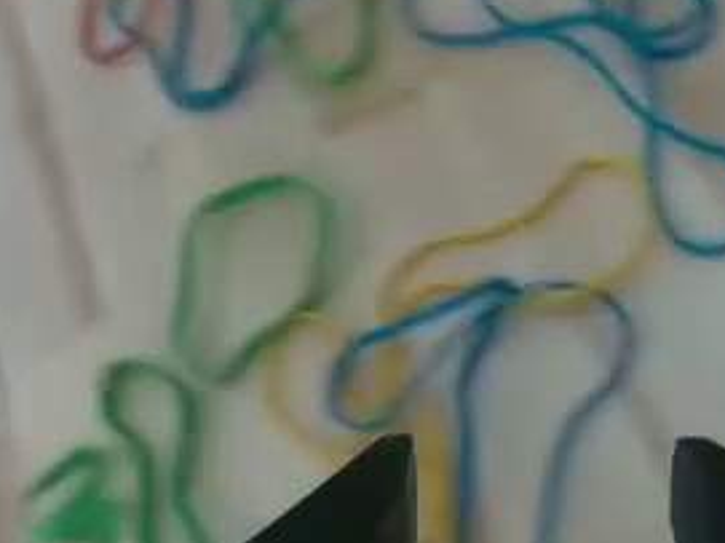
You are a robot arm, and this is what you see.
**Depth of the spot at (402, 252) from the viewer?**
Maybe 25.0 centimetres.

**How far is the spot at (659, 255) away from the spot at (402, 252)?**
About 7.2 centimetres apart.

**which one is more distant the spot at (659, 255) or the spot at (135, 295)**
The spot at (135, 295) is further.

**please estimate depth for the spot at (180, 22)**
That's 31.4 centimetres.

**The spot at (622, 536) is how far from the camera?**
The depth is 20.2 centimetres.

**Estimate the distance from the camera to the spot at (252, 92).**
Roughly 29.2 centimetres.

